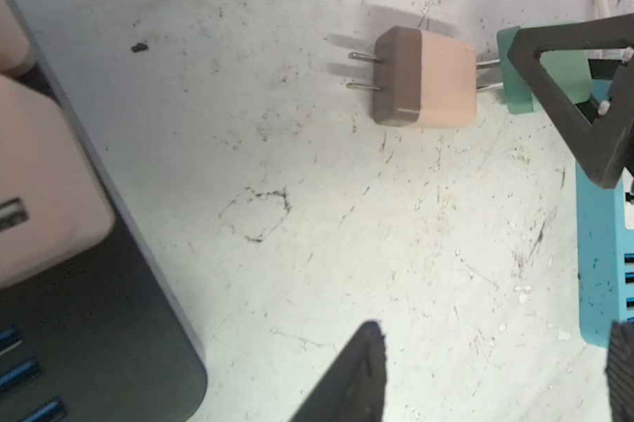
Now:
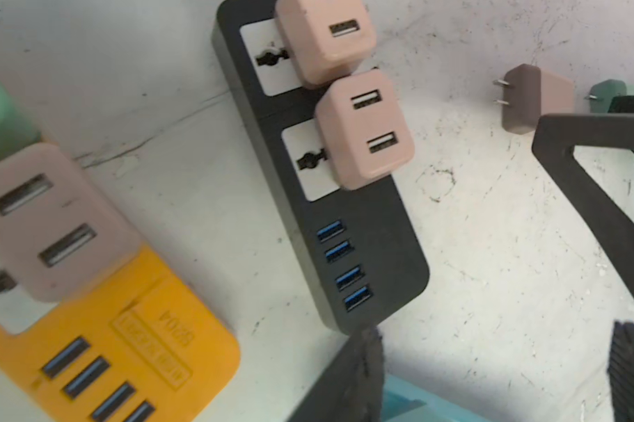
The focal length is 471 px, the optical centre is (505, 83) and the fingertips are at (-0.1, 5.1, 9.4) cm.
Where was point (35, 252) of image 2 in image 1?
out of view
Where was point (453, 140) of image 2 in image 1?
[287, 144]
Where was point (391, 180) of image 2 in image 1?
[127, 240]
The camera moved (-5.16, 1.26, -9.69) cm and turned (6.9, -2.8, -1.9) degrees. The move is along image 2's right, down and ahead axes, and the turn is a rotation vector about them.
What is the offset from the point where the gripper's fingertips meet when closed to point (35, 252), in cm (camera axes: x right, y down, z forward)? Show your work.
Match in image 1: out of view, so can't triangulate
Estimated depth ~ 13.2 cm
Right of the camera ~ -13.3 cm
Down from the camera ~ 4.4 cm
Offset = (right, down, depth) - fingertips = (-13.3, 4.4, 13.2) - (-0.1, 5.1, 9.4) = (-13.2, -0.7, 3.8) cm
Between the fingers? no
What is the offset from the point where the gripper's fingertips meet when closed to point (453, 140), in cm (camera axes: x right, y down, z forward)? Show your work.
Match in image 1: (287, 144)
Lens distortion: small
Without the rotation = (287, 144) rotated by (-6.9, 2.8, 1.9) degrees = (307, 194)
Shift in x = 307 - 453 = -146 px
Pixels from centre = 307 - 505 = -198 px
Depth = (focal length * move right - pixels from centre * move ahead) / shift = (471 * (-5.16) - (-198) * (-9.69)) / (-146) = (-2430.36 - 1918.62) / (-146) = -4348.98 / (-146) = 29.8 cm
Right of the camera ~ -3.3 cm
Down from the camera ~ 3.3 cm
Offset = (right, down, depth) - fingertips = (-3.3, 3.3, 29.8) - (-0.1, 5.1, 9.4) = (-3.2, -1.8, 20.4) cm
Between the fingers? no
